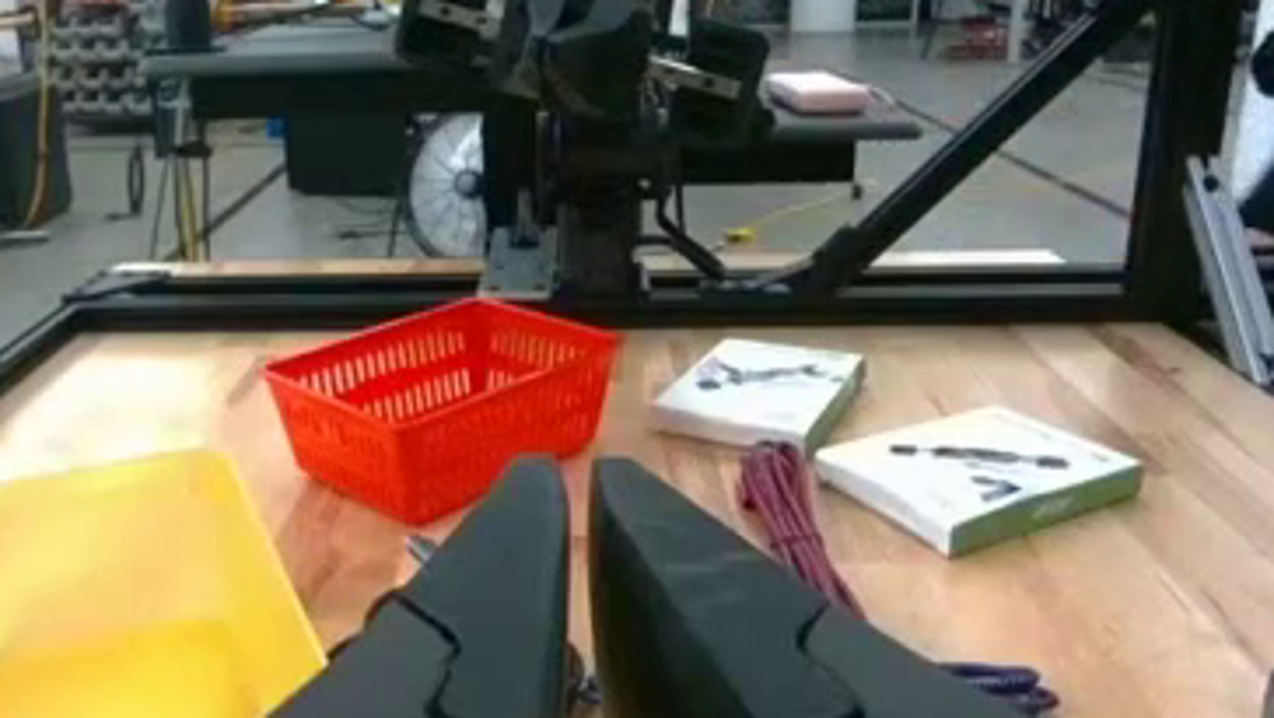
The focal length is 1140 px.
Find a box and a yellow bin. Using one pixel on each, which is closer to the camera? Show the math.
Box: pixel (761, 390), depth ≈ 62.0 cm
Yellow bin: pixel (54, 607), depth ≈ 41.4 cm
Comparison: 41.4 < 62.0
Closer: yellow bin
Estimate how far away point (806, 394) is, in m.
0.613
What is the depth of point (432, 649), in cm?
6.8
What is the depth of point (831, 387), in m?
0.619
